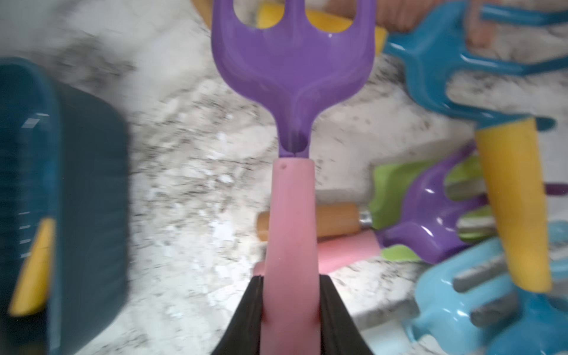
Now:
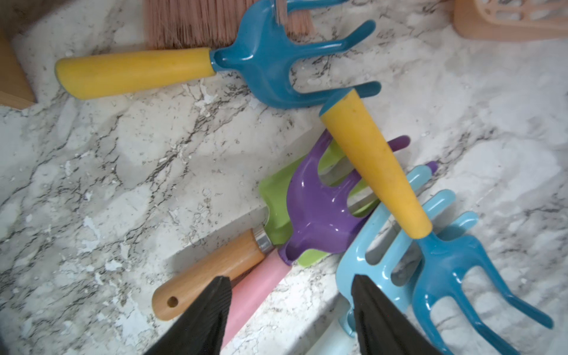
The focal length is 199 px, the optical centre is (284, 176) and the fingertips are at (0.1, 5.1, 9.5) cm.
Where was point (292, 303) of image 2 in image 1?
[356, 284]
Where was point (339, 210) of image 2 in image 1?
[445, 226]
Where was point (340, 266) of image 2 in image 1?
[423, 277]
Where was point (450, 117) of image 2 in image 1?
out of view
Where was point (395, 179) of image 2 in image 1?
[535, 222]
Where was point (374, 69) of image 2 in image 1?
[542, 106]
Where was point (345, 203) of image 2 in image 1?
[455, 223]
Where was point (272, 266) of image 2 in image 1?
[365, 242]
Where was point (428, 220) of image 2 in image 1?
[549, 279]
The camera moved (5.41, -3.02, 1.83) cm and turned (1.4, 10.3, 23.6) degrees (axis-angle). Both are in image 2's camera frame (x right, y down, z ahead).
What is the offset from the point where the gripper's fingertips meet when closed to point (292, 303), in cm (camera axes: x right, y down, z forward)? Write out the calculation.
In image 1: (356, 284)
Lens distortion: small
With the camera's turn undone = (356, 284) rotated by (-1.4, -10.3, -23.6) degrees = (355, 254)
Shift in x = 355 − 292 = 63 px
Pixels from centre = 355 − 284 = 71 px
Depth = (focal length × move right − pixels from centre × move ahead) / shift = (199 × 5.41 − 71 × 1.83) / 63 = (1076.59 − 129.93) / 63 = 946.66 / 63 = 15.0 cm
Right of the camera ≈ 0.6 cm
Down from the camera ≈ 8.9 cm
Offset = (right, down, depth) − fingertips = (0.6, 8.9, 15.0) − (0.1, 5.1, 9.5) = (0.5, 3.8, 5.5) cm
Would closing now pinch that exact spot? no
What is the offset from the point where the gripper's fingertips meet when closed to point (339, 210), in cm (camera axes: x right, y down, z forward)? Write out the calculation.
In image 1: (445, 226)
Lens distortion: small
With the camera's turn undone = (445, 226) rotated by (-1.4, -10.3, -23.6) degrees = (400, 171)
Shift in x = 400 − 339 = 61 px
Pixels from centre = 400 − 284 = 116 px
Depth = (focal length × move right − pixels from centre × move ahead) / shift = (199 × 5.41 − 116 × 1.83) / 61 = (1076.59 − 212.28) / 61 = 864.31 / 61 = 14.2 cm
Right of the camera = (x − centre x) × depth / focal length = (339 − 284) × 14.2 / 199 = 3.9 cm
Down from the camera = (y − centre y) × depth / focal length = (210 − 176) × 14.2 / 199 = 2.4 cm
Offset = (right, down, depth) − fingertips = (3.9, 2.4, 14.2) − (0.1, 5.1, 9.5) = (3.8, -2.7, 4.7) cm
Would closing now pinch that exact spot? no
